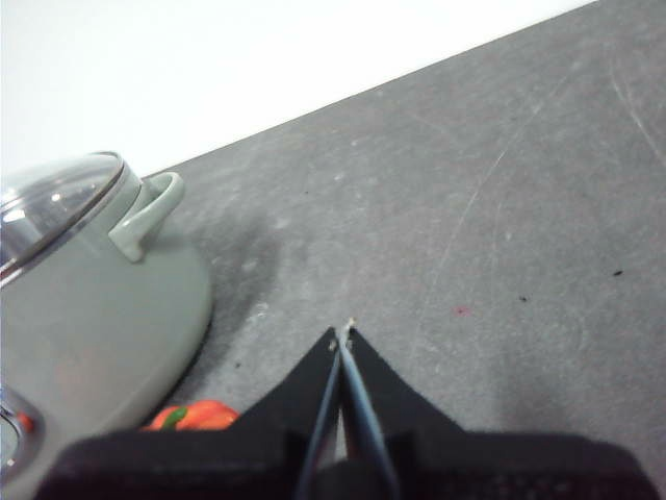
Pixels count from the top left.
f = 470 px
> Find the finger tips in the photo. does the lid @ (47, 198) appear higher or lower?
higher
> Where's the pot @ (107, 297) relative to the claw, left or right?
left
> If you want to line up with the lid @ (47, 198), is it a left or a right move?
left
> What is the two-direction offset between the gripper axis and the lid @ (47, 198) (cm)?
left by 25.3 centimetres and down by 3.5 centimetres
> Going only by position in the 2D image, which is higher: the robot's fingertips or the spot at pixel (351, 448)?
the robot's fingertips
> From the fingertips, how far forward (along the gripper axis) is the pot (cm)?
13.3 centimetres
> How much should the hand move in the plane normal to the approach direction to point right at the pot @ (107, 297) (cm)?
left by 13.7 centimetres and down by 5.5 centimetres
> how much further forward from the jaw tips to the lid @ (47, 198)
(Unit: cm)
28.1 centimetres
